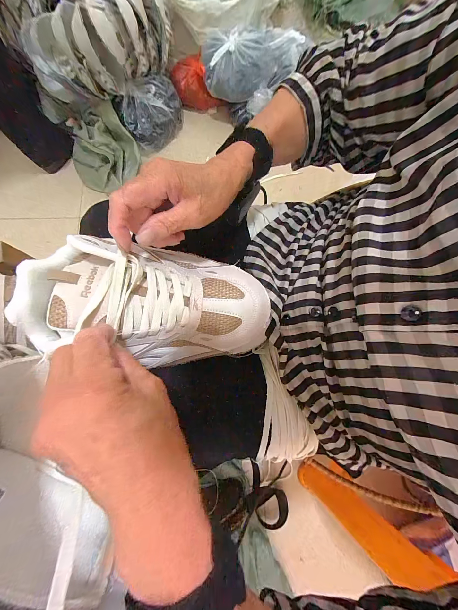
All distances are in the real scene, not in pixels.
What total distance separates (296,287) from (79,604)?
303mm

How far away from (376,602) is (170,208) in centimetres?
34.7

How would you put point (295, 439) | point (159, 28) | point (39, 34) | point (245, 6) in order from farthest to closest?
point (245, 6) → point (159, 28) → point (39, 34) → point (295, 439)

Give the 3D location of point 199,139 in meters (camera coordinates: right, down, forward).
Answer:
(-0.119, -0.651, 0.878)

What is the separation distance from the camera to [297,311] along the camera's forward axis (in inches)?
10.32

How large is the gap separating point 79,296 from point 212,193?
0.146 metres

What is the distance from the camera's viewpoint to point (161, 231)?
199 millimetres

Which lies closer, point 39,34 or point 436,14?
point 436,14

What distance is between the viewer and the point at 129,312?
0.659ft

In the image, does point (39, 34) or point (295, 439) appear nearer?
point (295, 439)

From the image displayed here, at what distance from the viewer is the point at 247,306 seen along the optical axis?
9.32 inches

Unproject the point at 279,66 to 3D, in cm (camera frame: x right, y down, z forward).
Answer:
(16.3, -78.0, 74.1)

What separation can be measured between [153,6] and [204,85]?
21.3 cm

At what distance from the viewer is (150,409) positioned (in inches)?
5.25

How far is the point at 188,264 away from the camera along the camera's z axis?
253 mm

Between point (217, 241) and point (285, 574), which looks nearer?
point (217, 241)

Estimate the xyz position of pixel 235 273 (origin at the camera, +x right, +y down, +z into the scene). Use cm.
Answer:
(0.6, -3.6, 26.2)

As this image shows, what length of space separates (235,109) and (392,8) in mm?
798

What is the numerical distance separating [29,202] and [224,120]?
0.788 m

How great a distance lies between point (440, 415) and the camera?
143mm

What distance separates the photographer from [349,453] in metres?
0.281

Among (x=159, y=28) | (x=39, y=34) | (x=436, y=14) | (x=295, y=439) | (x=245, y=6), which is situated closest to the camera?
(x=436, y=14)

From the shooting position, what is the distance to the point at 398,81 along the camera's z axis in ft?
0.646
